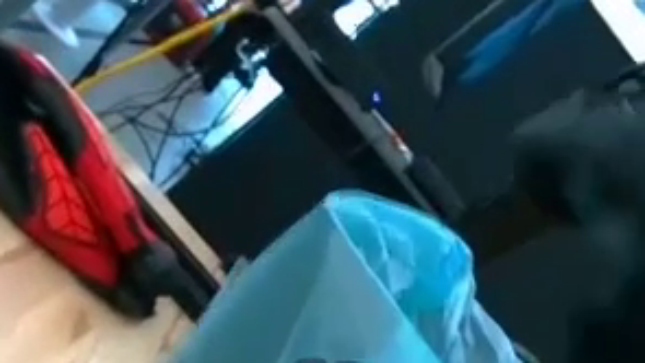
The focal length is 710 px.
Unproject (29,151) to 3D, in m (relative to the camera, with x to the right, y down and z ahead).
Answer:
(-0.217, -0.022, 0.517)

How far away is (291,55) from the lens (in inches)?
41.18

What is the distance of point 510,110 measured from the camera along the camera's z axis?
8.004 feet

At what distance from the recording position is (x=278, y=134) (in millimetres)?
2571

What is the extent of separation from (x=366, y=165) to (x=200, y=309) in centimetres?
44.1

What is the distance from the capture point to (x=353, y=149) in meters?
1.029

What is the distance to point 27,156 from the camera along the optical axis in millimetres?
517

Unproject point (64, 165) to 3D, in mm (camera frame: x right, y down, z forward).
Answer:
(-197, -12, 533)

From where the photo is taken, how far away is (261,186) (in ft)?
8.441

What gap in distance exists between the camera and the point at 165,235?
693 mm

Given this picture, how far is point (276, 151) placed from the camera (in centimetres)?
256.9

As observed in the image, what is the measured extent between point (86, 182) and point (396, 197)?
0.553 m

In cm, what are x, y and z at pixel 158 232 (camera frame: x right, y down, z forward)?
(-15.9, 5.0, 67.6)

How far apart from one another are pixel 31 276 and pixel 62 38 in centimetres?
280.6

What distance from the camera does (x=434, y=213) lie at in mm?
1003
